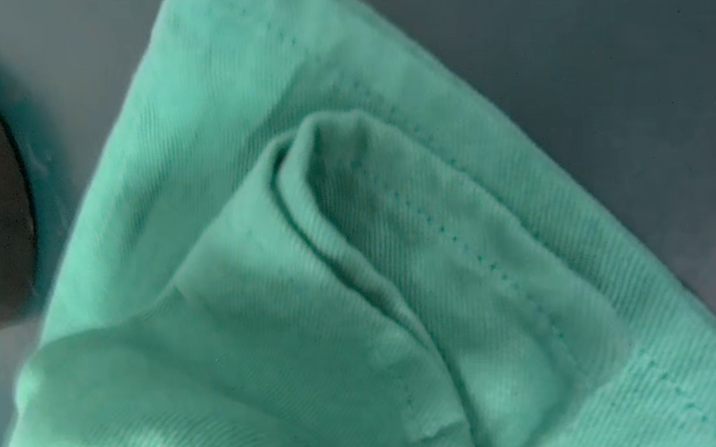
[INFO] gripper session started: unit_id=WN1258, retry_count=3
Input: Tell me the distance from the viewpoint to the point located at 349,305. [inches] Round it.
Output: 4
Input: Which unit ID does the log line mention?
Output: WN1258
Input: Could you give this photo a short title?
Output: Folded green cloth
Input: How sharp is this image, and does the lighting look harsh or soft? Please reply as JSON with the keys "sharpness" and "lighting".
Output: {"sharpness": "slightly blurry", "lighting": "soft"}
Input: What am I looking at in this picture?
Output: A close-up of a piece of green ribbed fabric with stitched hems, folded over itself on a dark grey surface, with part of a dark rounded object at the left edge.
